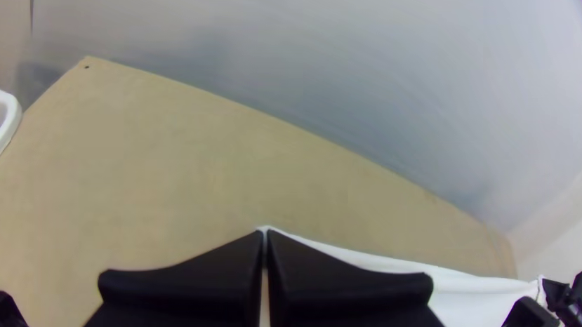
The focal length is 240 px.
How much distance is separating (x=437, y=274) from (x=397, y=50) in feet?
1.083

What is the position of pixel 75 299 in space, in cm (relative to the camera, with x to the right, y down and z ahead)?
(-14.4, 9.2, 9.4)

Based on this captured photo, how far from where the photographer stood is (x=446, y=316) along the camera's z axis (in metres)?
0.223

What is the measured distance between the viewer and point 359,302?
0.123 feet

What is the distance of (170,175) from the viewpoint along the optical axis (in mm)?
188

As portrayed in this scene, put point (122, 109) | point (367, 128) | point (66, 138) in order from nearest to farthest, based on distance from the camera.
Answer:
point (66, 138)
point (122, 109)
point (367, 128)

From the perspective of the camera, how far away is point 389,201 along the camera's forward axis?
300 mm

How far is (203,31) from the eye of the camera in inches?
12.72

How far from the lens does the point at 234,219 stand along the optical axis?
0.192 m

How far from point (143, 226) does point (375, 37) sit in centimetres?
37.4

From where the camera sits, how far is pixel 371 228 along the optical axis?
0.255 m

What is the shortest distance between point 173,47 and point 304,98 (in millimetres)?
244

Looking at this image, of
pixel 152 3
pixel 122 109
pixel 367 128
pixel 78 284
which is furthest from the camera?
pixel 367 128

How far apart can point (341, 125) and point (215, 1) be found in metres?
0.306

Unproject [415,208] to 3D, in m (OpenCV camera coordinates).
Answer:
(0.186, 0.063, 0.320)

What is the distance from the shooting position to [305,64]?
1.185 feet

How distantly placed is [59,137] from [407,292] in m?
0.270

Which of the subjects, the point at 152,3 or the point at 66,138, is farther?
the point at 152,3

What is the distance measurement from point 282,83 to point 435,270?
0.370 m

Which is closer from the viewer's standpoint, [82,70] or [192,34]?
[82,70]

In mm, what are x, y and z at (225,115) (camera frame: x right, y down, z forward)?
(-73, -54, 260)

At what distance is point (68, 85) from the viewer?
0.183 meters

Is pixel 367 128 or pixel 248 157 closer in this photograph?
pixel 248 157
